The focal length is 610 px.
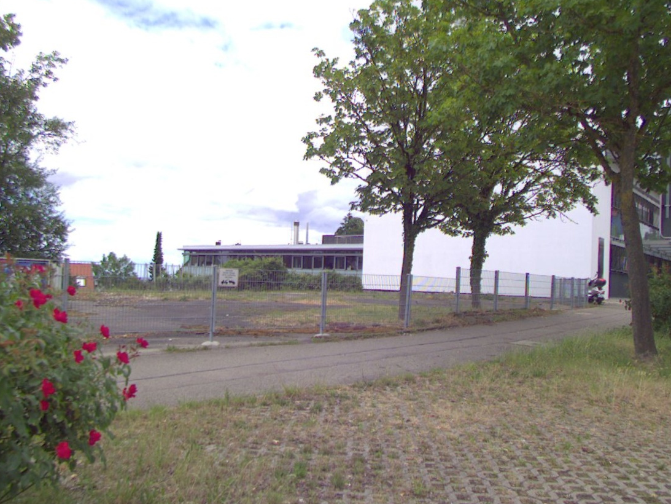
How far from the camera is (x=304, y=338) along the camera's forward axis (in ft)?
36.0

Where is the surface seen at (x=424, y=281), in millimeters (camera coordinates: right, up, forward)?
(5062, -1633, 35501)

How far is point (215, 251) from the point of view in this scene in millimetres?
69035

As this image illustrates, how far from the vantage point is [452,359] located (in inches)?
362

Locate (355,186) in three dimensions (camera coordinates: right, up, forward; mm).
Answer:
(449, 1514, 14835)

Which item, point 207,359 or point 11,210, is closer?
point 207,359

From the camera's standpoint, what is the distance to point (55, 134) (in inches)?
1278

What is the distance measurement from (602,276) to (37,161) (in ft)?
91.5

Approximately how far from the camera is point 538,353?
382 inches

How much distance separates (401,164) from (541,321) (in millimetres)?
5357

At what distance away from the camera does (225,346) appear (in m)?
9.45

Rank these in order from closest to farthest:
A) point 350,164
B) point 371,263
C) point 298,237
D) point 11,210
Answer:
point 350,164, point 11,210, point 371,263, point 298,237

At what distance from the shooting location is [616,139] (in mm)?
9743

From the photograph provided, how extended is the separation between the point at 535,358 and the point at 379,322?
584cm

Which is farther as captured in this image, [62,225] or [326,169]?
[62,225]

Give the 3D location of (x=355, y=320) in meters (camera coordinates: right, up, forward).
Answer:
(0.49, -1.66, 15.35)

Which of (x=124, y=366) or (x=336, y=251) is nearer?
(x=124, y=366)

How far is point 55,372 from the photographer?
7.13 metres

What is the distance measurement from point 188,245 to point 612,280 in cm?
5092

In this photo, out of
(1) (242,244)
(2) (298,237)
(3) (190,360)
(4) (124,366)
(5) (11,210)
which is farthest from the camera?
(2) (298,237)

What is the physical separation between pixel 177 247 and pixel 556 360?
6710cm

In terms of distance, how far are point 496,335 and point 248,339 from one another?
5.18 meters

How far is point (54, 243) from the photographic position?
104 ft
